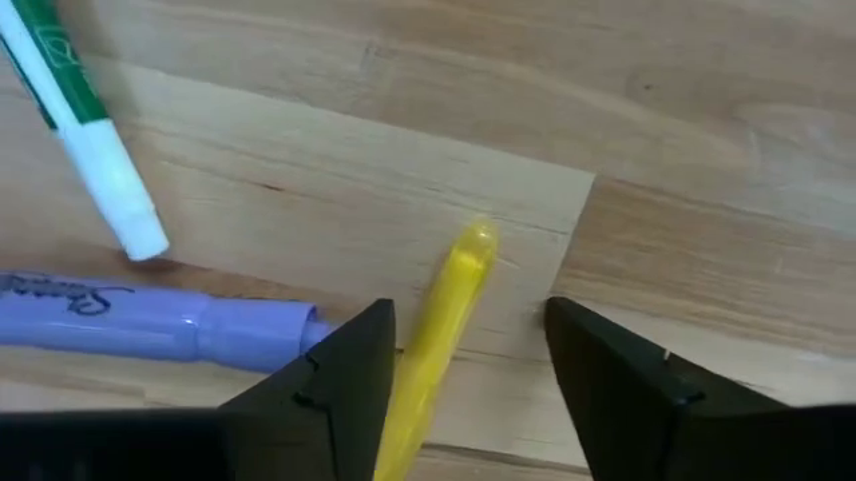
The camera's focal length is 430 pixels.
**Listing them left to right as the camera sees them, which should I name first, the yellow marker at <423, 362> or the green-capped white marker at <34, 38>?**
the green-capped white marker

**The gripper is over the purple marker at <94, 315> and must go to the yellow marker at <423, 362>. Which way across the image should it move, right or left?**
right

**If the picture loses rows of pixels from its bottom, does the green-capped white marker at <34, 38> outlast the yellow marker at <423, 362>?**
yes

